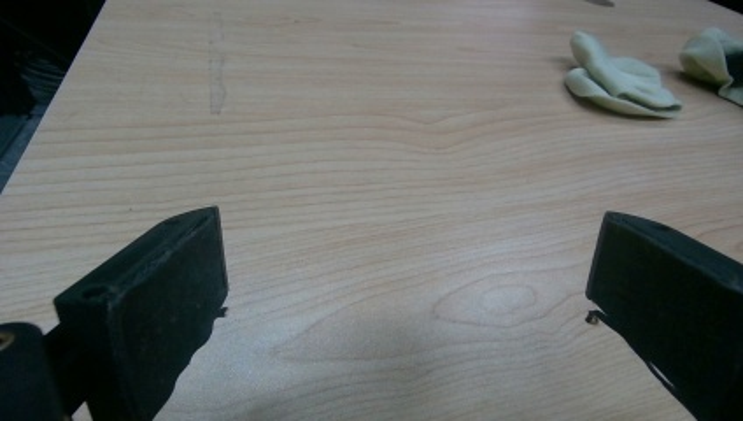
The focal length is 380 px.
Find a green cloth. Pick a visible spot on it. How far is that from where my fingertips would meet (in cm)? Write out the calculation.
Where the fingertips would meet: at (404, 236), depth ≈ 11.4 cm
Green cloth: at (617, 83), depth ≈ 27.1 cm
Forward = object depth − fingertip depth = 27.1 − 11.4 = 15.7 cm
Right of the fingertips ≈ 16.7 cm
Down from the fingertips ≈ -9.9 cm
Total distance = √(forward² + right² + down²) = √(15.7² + 16.7² + (-9.9)²) = 25.0 cm
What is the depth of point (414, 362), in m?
0.125
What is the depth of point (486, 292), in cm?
14.8
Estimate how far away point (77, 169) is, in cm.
16.6
